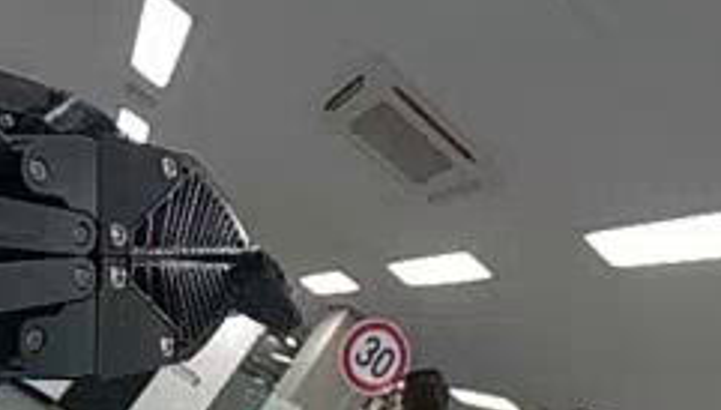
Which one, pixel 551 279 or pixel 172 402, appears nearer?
pixel 551 279

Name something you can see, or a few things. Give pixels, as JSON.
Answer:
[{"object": "packet", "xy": [261, 291]}]

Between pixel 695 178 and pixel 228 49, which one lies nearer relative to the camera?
pixel 695 178

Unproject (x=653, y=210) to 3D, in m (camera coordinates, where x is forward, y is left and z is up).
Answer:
(2.822, -1.339, -0.023)

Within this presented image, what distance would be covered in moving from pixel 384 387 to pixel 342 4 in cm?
215.9

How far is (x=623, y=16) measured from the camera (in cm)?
214.6

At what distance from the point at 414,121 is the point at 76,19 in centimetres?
269.4

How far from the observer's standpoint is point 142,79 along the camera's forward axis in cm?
511.5

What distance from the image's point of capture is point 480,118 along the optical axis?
3.067 meters

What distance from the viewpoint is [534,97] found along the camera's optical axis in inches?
107.60

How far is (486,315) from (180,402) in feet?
15.799

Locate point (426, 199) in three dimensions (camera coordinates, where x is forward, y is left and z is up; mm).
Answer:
(4028, -418, 35)

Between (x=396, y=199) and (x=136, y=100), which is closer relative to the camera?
(x=396, y=199)

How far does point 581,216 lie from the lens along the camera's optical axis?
3.185 metres

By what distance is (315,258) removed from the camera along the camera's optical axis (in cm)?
616.2

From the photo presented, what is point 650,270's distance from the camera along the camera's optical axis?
126.07 inches

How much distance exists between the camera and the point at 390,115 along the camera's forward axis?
3.503 m

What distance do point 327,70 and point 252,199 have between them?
2481 millimetres
